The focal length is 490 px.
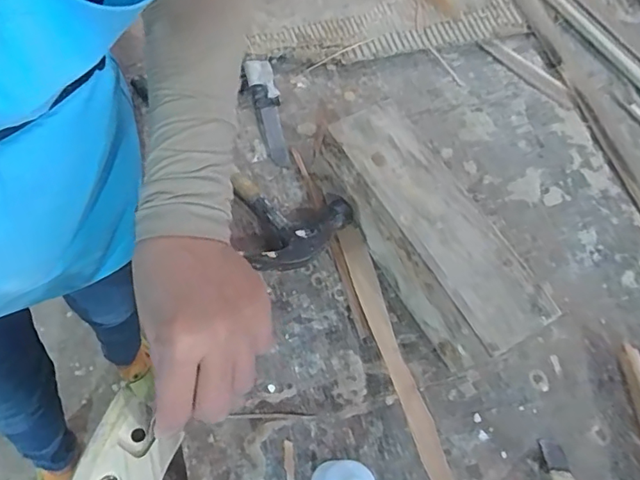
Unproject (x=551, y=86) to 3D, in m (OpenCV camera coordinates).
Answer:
(0.230, -0.156, 0.551)

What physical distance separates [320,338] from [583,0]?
0.49 metres

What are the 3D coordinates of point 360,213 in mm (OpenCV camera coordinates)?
(30, -22, 413)

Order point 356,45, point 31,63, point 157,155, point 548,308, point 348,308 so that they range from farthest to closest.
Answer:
point 356,45 → point 348,308 → point 548,308 → point 157,155 → point 31,63

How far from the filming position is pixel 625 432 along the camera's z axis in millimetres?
418

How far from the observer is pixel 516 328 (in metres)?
0.36

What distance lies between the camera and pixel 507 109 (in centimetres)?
53.1

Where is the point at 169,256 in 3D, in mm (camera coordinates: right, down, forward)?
(-85, 9, 268)

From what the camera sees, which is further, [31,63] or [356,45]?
[356,45]

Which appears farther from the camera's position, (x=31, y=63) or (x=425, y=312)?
(x=425, y=312)

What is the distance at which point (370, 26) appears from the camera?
53.3 cm

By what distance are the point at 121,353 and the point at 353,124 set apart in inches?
30.80

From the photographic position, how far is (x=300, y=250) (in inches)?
15.48

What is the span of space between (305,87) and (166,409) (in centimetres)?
34.8

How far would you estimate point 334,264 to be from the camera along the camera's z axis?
42.2 centimetres

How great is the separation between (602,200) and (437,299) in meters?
0.23

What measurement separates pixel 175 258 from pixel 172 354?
5.4 centimetres

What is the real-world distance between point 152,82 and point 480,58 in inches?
14.60

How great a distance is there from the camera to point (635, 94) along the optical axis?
56.6 cm

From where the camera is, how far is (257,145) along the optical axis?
1.489 ft

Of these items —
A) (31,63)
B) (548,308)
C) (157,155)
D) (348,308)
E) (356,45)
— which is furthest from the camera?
(356,45)

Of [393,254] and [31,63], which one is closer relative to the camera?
[31,63]

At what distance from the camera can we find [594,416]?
1.365 ft
